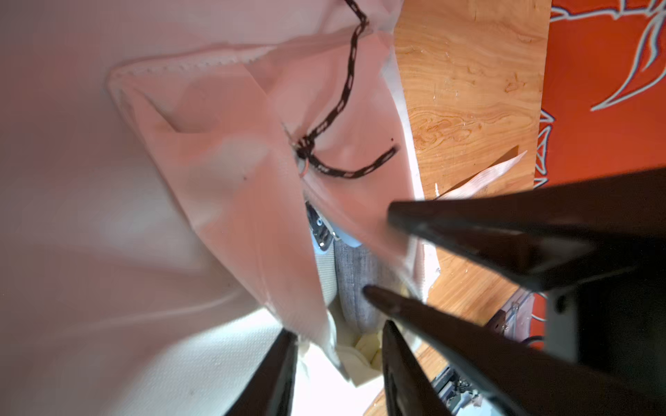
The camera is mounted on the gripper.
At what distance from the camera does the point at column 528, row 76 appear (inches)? 17.3
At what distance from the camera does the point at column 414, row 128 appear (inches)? 10.9
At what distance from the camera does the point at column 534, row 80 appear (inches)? 18.1
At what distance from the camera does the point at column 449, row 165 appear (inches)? 12.9
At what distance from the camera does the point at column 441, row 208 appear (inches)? 3.3
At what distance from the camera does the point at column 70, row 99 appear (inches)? 4.6
